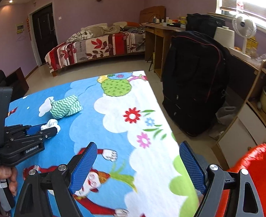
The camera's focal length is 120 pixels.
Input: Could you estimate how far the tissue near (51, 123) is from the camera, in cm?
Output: 19.9 cm
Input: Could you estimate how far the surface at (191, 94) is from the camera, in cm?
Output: 68.2 cm
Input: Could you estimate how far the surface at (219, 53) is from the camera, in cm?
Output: 43.6 cm
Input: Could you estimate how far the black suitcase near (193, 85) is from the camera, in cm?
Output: 65.2 cm
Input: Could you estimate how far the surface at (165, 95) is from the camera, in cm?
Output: 97.9 cm
